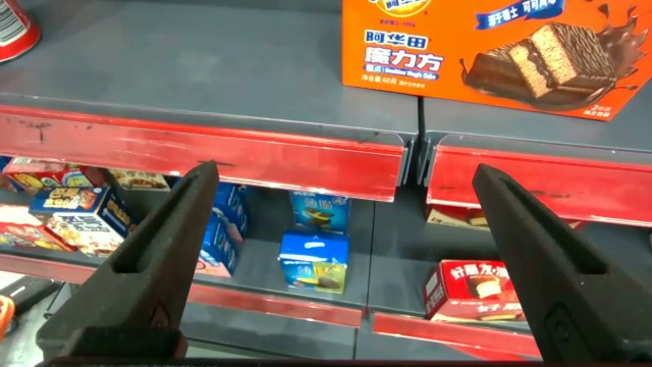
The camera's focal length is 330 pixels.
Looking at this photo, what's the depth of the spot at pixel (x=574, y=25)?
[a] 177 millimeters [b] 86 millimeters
a
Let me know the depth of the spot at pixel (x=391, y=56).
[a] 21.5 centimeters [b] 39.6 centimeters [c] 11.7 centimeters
a
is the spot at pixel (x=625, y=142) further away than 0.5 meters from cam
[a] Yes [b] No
b
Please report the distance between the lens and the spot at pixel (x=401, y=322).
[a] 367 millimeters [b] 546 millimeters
b
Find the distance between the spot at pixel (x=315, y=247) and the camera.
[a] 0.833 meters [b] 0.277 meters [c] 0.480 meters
c
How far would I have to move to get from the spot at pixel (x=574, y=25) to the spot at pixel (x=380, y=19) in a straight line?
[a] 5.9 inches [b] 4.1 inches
b
